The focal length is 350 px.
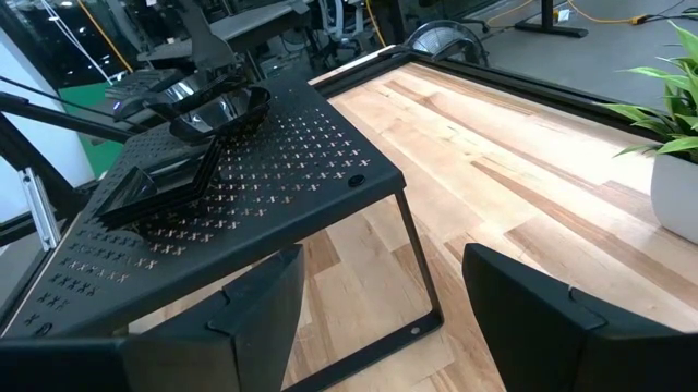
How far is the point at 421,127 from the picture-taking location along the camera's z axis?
0.503 metres

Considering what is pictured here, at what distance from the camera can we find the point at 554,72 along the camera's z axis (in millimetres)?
2437

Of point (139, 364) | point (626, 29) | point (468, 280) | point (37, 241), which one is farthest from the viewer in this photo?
point (626, 29)

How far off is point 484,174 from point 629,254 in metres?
0.151

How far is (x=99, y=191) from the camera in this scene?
0.283 m

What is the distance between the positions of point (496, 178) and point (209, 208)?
0.924 feet

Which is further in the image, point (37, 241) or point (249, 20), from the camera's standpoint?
point (249, 20)

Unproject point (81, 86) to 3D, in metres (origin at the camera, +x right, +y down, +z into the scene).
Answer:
(-2.460, -0.985, 3.133)

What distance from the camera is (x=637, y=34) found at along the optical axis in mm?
2501

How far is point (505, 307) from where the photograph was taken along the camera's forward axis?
0.268 feet

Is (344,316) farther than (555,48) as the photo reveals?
No

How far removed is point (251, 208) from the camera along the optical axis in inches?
7.77

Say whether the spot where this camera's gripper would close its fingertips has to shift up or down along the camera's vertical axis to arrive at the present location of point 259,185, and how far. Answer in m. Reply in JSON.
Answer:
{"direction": "up", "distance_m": 0.025}

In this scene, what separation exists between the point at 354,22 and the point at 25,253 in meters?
3.259

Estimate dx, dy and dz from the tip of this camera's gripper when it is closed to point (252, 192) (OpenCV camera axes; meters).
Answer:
(-0.072, -0.021, 0.102)

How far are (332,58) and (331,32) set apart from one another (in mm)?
241

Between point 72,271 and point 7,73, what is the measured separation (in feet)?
12.029

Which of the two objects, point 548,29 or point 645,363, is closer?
point 645,363

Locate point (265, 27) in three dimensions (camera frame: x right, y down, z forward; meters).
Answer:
(-0.272, -0.513, 1.068)

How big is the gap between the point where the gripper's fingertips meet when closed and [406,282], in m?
0.194

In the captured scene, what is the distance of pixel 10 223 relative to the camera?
2.185ft

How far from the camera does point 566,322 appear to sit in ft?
0.203

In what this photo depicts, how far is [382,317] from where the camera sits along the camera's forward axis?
27.3 centimetres

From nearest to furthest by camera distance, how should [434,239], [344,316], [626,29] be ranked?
1. [344,316]
2. [434,239]
3. [626,29]

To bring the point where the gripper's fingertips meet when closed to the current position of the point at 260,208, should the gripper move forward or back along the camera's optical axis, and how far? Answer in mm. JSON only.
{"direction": "forward", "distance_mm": 86}

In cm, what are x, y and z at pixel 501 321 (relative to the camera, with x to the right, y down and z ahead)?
(3.5, 3.0, 8.4)

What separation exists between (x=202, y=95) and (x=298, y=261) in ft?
0.774
